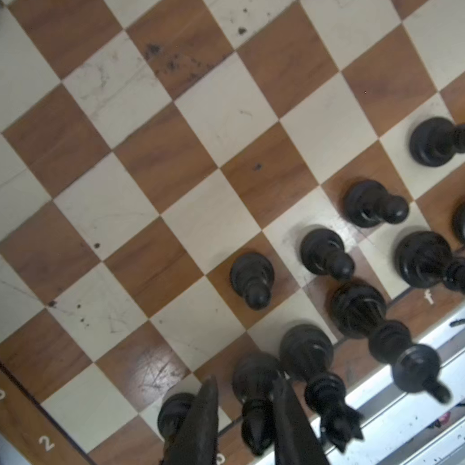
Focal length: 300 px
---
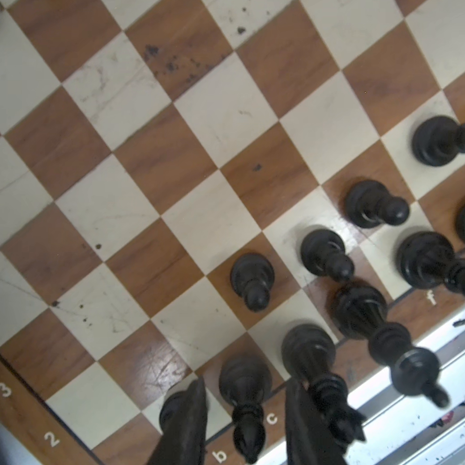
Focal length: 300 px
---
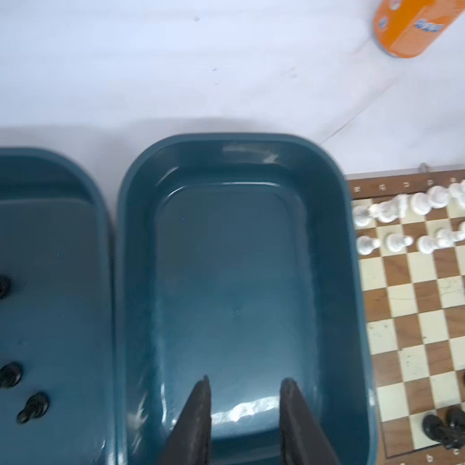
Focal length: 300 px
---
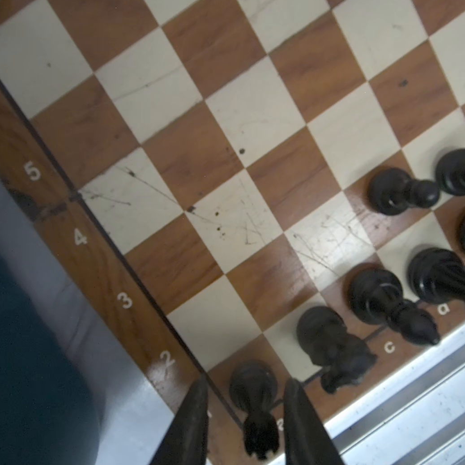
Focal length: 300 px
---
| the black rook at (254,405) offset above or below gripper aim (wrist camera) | 5 millimeters down |
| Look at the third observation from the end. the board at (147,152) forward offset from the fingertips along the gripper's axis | 41 millimeters |
